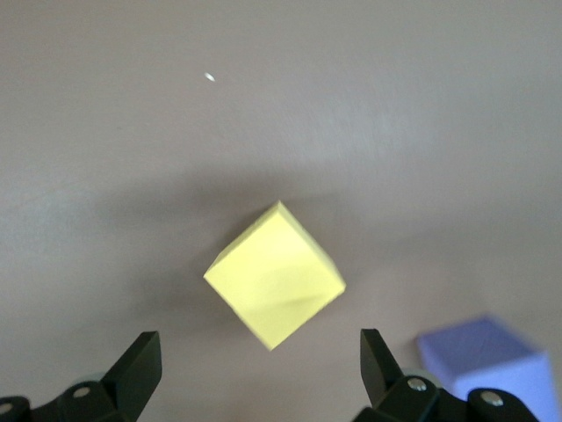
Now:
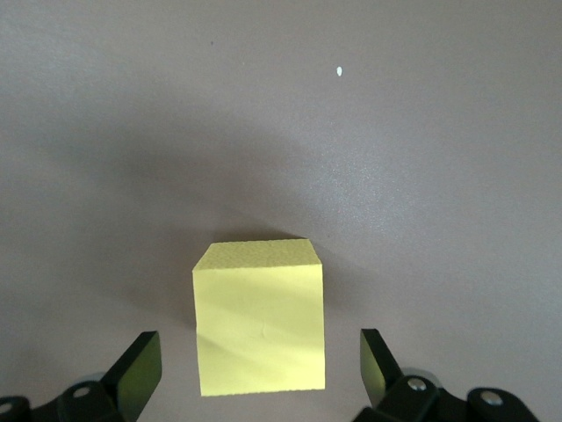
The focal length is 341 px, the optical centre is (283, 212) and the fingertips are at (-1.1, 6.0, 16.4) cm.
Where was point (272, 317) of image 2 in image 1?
[275, 270]
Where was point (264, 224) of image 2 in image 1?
[244, 213]
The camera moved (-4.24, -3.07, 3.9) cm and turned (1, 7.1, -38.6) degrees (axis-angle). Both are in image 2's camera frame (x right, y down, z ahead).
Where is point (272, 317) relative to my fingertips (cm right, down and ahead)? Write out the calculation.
Match in image 1: (275, 270)
Lens distortion: small
Without the rotation = (275, 270) rotated by (-1, -7.1, 38.6) degrees = (198, 245)
Disparity in x = 198 − 272 = -74 px
Pixels from centre = 198 − 283 = -85 px
Depth = (focal length × move right − pixels from centre × move ahead) / disparity = (341 × (-4.24) − (-85) × 3.9) / (-74) = (-1445.84 − (-331.5)) / (-74) = -1114.34 / (-74) = 15.1 cm
Right of the camera = (x − centre x) × depth / focal length = (272 − 283) × 15.1 / 341 = -0.5 cm
Down from the camera = (y − centre y) × depth / focal length = (317 − 212) × 15.1 / 341 = 4.6 cm
From the fingertips = (right, down, depth) − fingertips = (-0.5, 4.6, 15.1) − (-1.1, 6.0, 16.4) = (0.6, -1.4, -1.3) cm
Is that point where the fingertips would close? maybe
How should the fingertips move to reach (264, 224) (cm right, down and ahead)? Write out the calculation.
Match in image 1: (244, 213)
Lens distortion: small
Without the rotation = (244, 213) rotated by (-1, -7.1, 38.6) degrees = (210, 180)
Disparity in x = 210 − 264 = -54 px
Pixels from centre = 210 − 283 = -73 px
Depth = (focal length × move right − pixels from centre × move ahead) / disparity = (341 × (-4.24) − (-73) × 3.9) / (-54) = (-1445.84 − (-284.7)) / (-54) = -1161.14 / (-54) = 21.5 cm
Right of the camera = (x − centre x) × depth / focal length = (264 − 283) × 21.5 / 341 = -1.2 cm
Down from the camera = (y − centre y) × depth / focal length = (224 − 212) × 21.5 / 341 = 0.8 cm
From the fingertips = (right, down, depth) − fingertips = (-1.2, 0.8, 21.5) − (-1.1, 6.0, 16.4) = (-0.1, -5.2, 5.1) cm
Is that point where the fingertips would close? no
